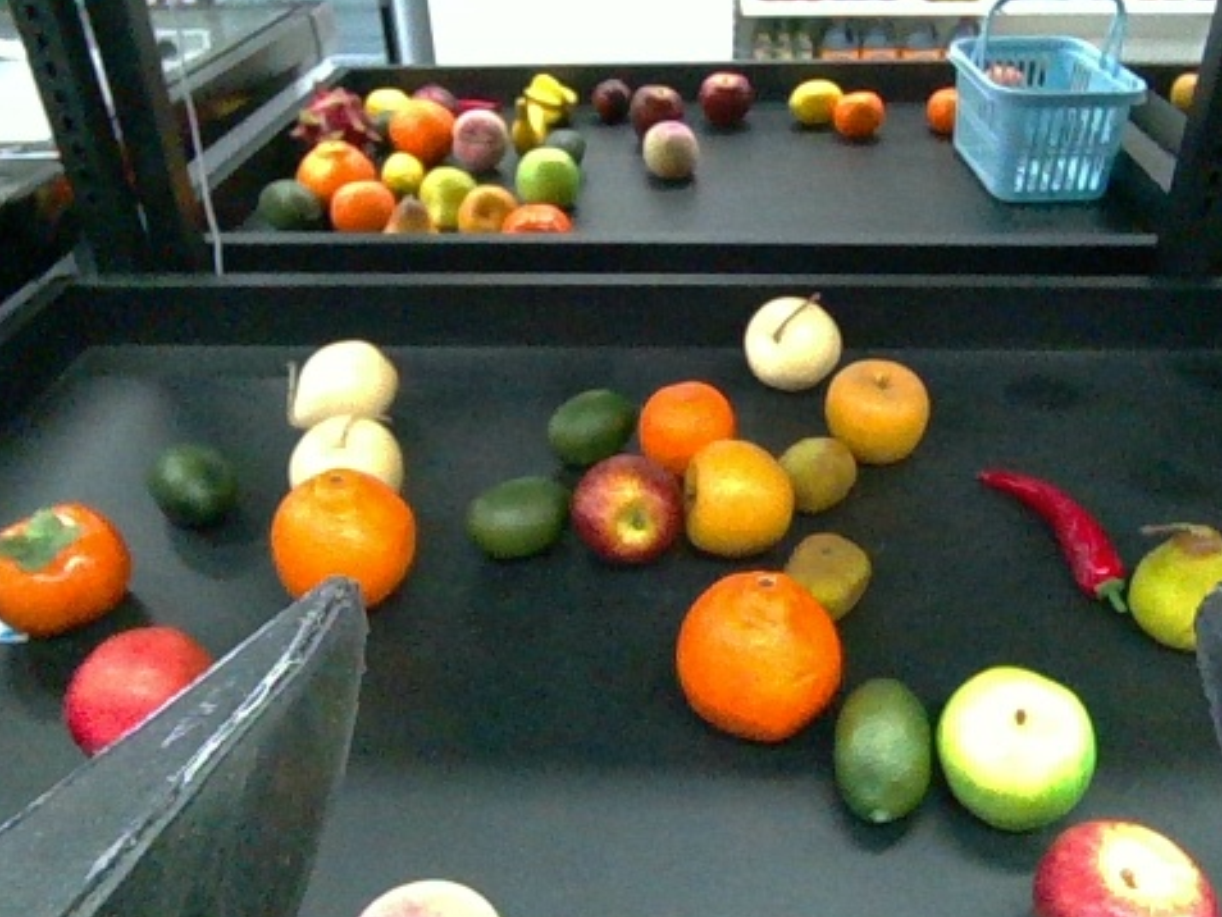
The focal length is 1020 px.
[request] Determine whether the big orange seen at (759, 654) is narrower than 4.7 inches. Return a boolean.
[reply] true
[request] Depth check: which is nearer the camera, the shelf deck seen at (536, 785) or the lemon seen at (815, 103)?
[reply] The shelf deck is nearer the lens.
